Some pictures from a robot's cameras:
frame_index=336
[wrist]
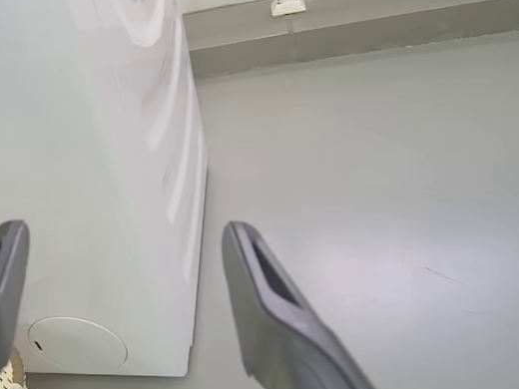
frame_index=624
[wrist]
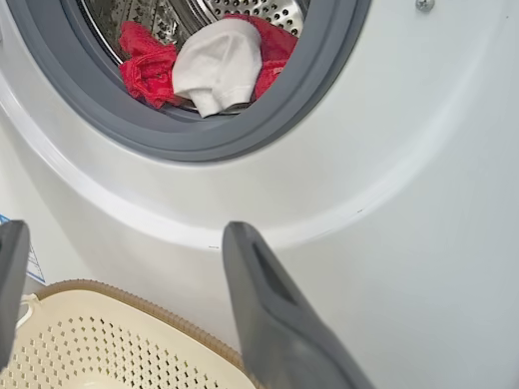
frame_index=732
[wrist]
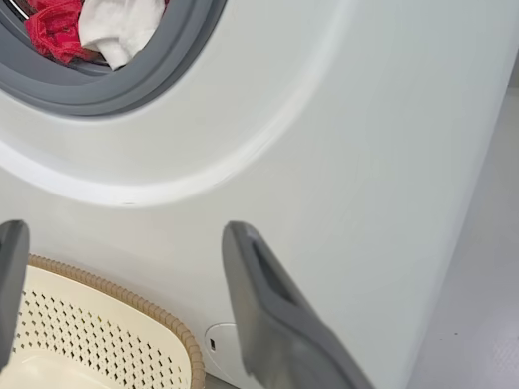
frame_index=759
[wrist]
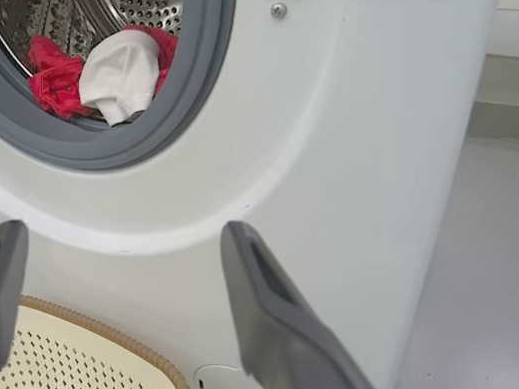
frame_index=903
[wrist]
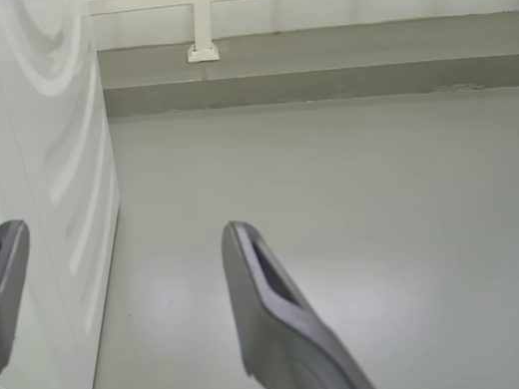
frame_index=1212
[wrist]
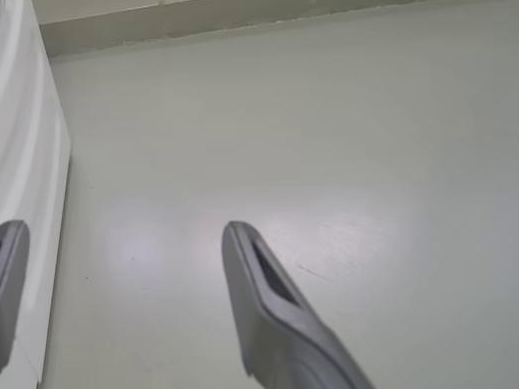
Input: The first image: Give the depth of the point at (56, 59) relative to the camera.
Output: about 29.3cm
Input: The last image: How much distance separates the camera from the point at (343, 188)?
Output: about 66.7cm
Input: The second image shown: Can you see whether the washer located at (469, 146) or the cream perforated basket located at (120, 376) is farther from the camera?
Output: the cream perforated basket
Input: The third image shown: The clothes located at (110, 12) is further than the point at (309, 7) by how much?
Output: about 13.4cm
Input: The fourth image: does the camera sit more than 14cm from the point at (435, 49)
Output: yep
